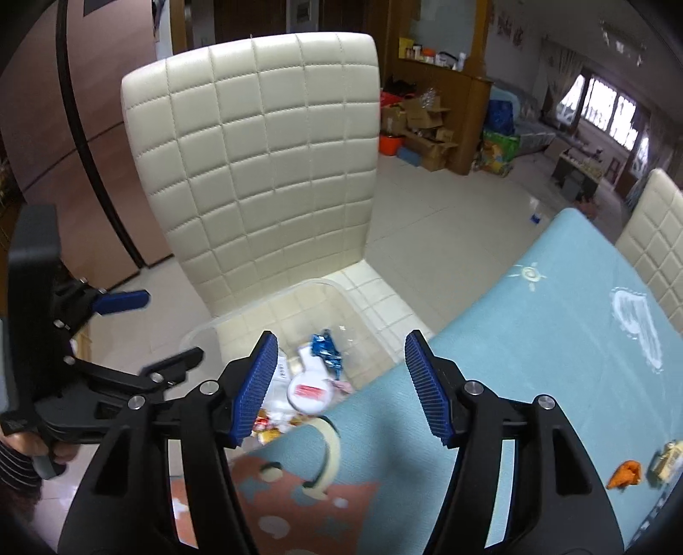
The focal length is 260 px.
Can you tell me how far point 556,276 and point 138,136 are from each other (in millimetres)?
535

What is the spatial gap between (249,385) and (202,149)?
1.107 feet

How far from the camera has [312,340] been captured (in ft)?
1.524

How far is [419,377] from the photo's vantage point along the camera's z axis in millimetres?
97

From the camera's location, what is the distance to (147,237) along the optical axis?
3.537 ft

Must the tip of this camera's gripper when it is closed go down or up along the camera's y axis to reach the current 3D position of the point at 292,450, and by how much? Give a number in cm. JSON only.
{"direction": "down", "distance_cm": 7.0}

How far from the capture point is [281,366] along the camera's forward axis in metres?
0.422

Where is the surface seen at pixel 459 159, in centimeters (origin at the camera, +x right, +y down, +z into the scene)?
(97.5, -93.4, 185.9)

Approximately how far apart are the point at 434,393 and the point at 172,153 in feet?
1.237

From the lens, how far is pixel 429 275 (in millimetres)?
1241

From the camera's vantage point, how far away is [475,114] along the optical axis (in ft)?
5.071

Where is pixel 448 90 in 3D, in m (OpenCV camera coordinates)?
(0.844, -1.435, 1.564)

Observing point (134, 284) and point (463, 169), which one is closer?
point (134, 284)

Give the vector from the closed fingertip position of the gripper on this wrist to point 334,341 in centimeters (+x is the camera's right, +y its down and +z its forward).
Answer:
(-1.3, 8.4, 32.8)

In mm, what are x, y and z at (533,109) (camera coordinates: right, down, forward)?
(3521, -3007, 3121)

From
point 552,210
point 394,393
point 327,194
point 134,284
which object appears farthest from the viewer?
point 552,210

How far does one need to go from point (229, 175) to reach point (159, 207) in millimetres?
116

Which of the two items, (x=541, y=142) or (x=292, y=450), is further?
(x=541, y=142)

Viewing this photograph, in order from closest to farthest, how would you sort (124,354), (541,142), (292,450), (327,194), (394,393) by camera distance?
(292,450)
(394,393)
(327,194)
(124,354)
(541,142)

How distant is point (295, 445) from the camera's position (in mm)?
134

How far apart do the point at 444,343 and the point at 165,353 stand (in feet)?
3.697

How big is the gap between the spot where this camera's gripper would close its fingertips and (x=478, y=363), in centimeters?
11.2

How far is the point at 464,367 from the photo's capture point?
0.547 feet

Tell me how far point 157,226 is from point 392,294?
1.192 m

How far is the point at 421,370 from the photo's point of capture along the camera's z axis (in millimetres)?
96

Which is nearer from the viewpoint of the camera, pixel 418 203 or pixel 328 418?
pixel 328 418

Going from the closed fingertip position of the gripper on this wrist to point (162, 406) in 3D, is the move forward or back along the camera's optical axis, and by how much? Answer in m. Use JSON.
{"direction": "back", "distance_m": 0.065}
